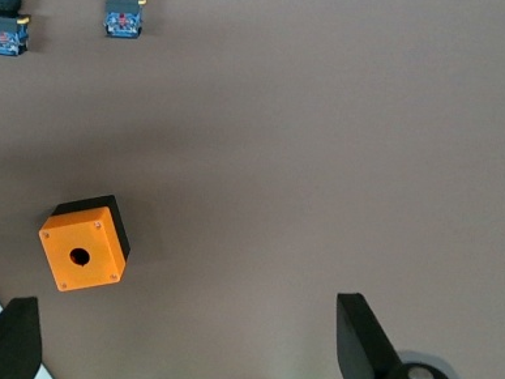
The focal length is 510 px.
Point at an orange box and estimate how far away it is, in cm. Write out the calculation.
Position in the image: (84, 241)
Edges: (77, 202), (92, 285)
Apparent size = sqrt((92 - 77)**2 + (285 - 202)**2) = 84 px
Real size ~ 9.6 cm
Depth = focal length * real size / apparent size = 510 * 9.6 / 84 = 58.3 cm
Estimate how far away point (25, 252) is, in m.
0.62
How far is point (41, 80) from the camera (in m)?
0.55
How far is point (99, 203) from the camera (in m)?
0.59
